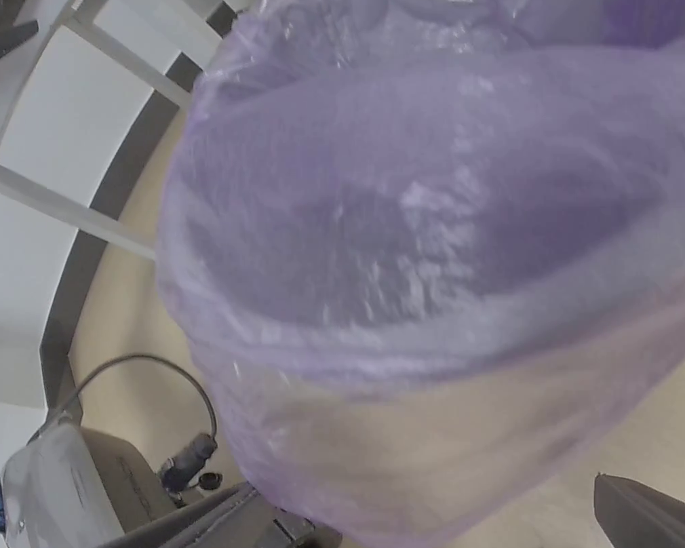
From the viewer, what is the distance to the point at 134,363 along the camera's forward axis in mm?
658

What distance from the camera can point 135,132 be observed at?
36.89 inches

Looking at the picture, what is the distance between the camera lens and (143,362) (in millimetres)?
635

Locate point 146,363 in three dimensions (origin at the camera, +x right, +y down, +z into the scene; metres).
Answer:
(-0.373, 0.158, 0.626)

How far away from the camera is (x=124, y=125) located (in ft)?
2.996

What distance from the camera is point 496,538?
217 mm

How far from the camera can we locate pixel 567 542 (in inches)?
7.24

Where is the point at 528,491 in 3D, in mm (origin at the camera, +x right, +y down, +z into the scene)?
(140, 171, 217)

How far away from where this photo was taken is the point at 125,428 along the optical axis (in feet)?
2.012

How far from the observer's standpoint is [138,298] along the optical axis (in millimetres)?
729

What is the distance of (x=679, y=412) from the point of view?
16.9 cm
